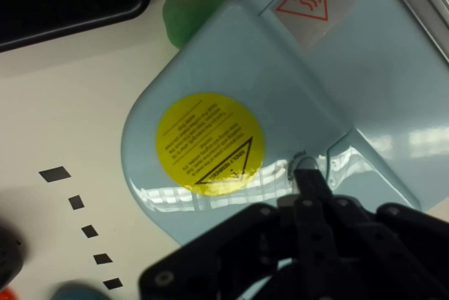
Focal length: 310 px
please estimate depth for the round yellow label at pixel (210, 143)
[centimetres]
18.0 cm

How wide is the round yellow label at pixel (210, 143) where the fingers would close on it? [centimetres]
6.4 cm

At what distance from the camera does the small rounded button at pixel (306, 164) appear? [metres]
0.179 m

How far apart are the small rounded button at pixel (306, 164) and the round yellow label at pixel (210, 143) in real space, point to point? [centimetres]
5.7 cm

